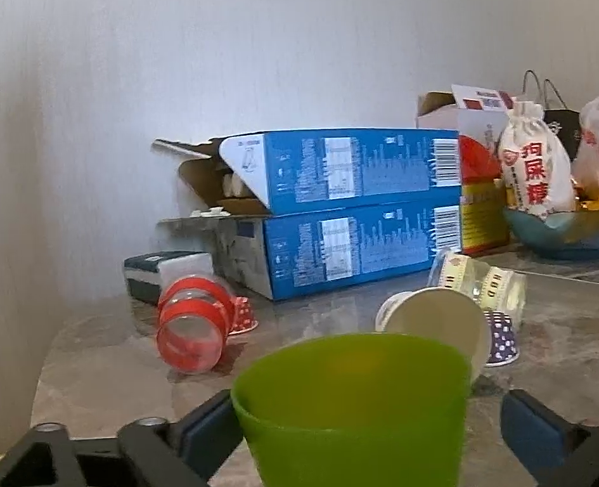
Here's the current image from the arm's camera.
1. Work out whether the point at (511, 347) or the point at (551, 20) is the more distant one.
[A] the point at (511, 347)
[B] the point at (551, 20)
B
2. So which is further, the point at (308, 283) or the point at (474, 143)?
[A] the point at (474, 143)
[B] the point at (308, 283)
A
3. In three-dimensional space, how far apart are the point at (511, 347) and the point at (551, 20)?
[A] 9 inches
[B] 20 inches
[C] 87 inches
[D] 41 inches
D
